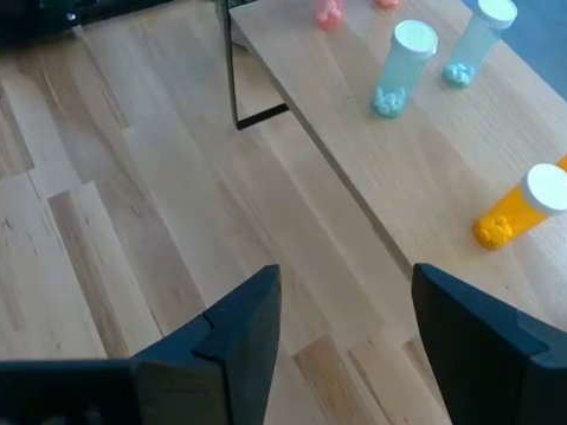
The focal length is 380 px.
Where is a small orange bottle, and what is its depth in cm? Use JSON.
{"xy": [543, 195], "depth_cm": 18.6}
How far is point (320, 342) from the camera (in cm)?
34.4
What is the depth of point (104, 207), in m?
0.373
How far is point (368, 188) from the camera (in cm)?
24.6
